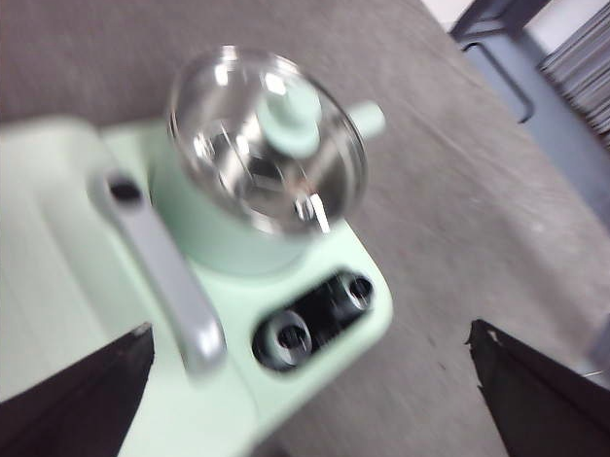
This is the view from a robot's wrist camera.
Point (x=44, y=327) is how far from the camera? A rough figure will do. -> 258 mm.
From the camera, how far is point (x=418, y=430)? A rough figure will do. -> 439 mm.
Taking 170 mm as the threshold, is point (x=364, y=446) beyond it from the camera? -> Yes.
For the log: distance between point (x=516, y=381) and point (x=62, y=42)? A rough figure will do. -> 519 mm.
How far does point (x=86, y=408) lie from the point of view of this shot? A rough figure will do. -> 93 mm.
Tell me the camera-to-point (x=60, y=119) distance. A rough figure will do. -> 420 mm.
